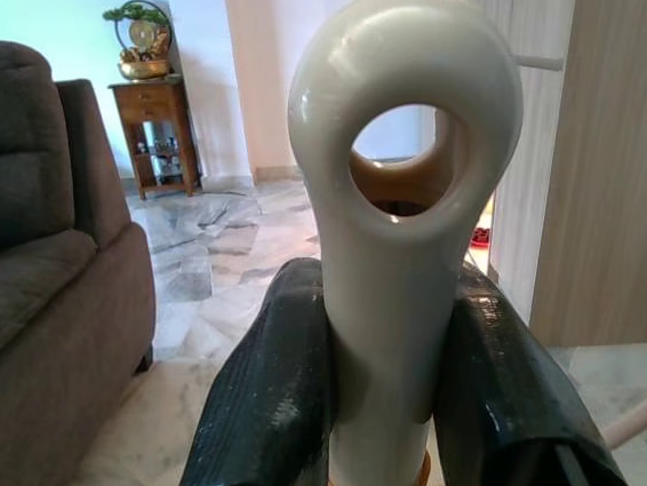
Query: What distance separates the spot at (629,142) from the camera? Tell me briefly.
Result: Depth: 102.4 centimeters.
Query: Which one is farther, camera-wise: the spot at (368,399) or the spot at (10,429)? Tell me briefly.
Result: It would be the spot at (10,429).
Query: Not the pixel distance, the real one: how far is the spot at (12,135) from the spot at (79,444)? Tell me briefly.
Result: 61.3 centimeters
Query: How far does the camera sit from the spot at (12,135)? Tell me briefly.
Result: The depth is 89.0 centimeters.
Query: What is the distance between the camera and the spot at (58,438)? Tell me briefly.
Result: 88.1 centimeters from the camera.
Query: How far away does the spot at (79,444) sit from the point where this was shot? Tell me briefly.
Result: Looks like 93.5 centimeters.
